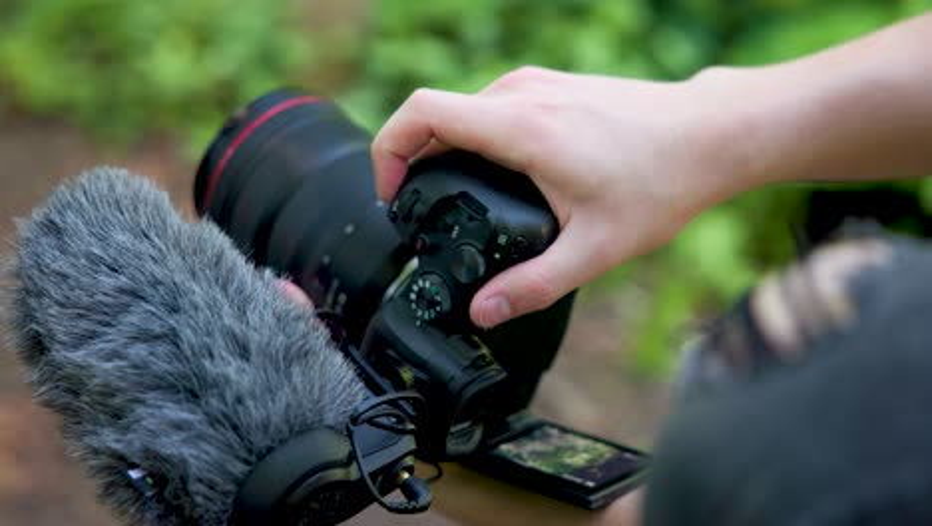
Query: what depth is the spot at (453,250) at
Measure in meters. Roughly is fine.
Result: 0.77 meters
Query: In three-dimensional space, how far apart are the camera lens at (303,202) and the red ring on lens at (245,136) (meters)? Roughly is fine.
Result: 0.04 meters
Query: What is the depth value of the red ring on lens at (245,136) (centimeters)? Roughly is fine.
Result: 86 centimeters
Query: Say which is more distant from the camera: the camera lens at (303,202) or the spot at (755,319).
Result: The camera lens at (303,202)
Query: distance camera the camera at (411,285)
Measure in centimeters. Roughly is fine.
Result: 78 centimeters
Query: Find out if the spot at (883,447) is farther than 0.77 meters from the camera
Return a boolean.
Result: False
